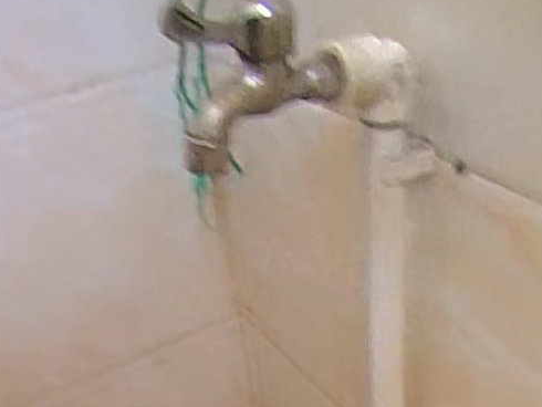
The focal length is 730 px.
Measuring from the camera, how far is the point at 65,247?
68.3 cm

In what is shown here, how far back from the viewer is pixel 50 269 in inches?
26.87

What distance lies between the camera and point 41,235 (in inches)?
26.32

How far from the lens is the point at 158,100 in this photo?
0.636m

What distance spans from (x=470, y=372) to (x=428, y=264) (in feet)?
0.268

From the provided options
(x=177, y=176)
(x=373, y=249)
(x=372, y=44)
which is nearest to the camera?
(x=372, y=44)

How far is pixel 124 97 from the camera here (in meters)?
0.635

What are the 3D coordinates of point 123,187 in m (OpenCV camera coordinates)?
(-0.143, -0.016, 0.697)

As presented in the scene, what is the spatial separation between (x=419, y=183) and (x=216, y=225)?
32.7 centimetres

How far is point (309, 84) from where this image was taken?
0.378m

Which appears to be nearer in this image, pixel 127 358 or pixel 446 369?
pixel 446 369

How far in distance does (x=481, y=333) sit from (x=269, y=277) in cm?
33.5

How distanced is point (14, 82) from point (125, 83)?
0.093m

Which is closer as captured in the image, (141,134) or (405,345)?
(405,345)

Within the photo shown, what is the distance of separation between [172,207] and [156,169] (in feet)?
0.148

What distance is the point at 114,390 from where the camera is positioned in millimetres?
759

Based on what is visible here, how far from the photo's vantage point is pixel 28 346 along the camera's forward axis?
677mm

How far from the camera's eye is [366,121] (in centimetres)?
41.0

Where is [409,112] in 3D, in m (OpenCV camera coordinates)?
(0.076, -0.051, 0.405)

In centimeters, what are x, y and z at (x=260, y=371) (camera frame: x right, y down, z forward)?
(-1.3, 19.4, 84.9)

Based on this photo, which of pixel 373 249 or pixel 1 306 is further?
pixel 1 306

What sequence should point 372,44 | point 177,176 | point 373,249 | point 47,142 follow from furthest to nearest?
point 177,176 > point 47,142 > point 373,249 > point 372,44

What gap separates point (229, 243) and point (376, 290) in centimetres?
27.2
